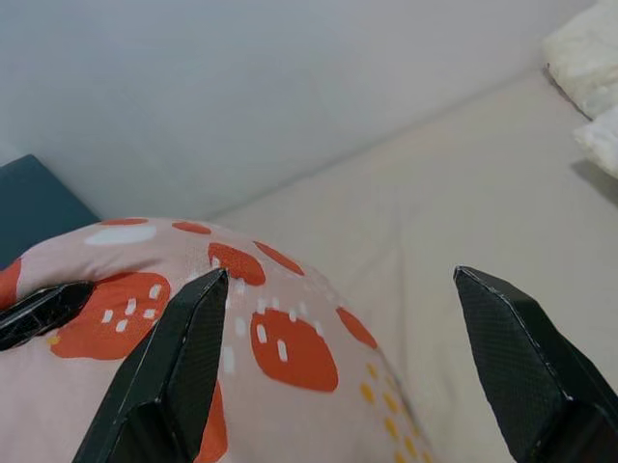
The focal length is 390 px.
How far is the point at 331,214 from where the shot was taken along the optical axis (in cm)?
82.2

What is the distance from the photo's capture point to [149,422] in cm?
6.7

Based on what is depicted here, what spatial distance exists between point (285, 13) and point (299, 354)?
773 mm

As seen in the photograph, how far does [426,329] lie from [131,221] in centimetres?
36.6

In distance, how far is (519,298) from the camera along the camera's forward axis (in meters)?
0.087

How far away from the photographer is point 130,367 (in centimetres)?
7.2

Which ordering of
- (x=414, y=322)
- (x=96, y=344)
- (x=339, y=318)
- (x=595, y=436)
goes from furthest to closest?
1. (x=414, y=322)
2. (x=339, y=318)
3. (x=96, y=344)
4. (x=595, y=436)

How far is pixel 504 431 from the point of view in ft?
0.283

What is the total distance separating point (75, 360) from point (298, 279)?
0.186m

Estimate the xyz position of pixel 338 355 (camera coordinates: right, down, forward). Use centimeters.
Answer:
(2.0, 9.3, 28.1)

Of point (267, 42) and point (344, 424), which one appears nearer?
point (344, 424)

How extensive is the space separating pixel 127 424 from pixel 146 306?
166 mm

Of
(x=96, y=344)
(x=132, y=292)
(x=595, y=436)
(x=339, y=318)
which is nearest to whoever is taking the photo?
(x=595, y=436)

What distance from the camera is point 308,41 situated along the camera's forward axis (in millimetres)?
837

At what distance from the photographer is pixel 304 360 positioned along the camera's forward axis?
0.254 metres

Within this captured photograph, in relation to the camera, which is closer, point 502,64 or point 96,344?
point 96,344

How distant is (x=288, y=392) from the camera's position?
22.5 cm

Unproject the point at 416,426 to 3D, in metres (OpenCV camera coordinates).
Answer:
(0.109, 0.206, 0.401)

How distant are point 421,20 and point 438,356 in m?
0.669

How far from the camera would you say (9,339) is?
0.649 feet

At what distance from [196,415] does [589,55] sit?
84.5cm

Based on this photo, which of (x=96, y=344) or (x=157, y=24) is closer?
(x=96, y=344)

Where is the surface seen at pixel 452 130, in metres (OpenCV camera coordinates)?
(0.299, -0.202, 0.823)
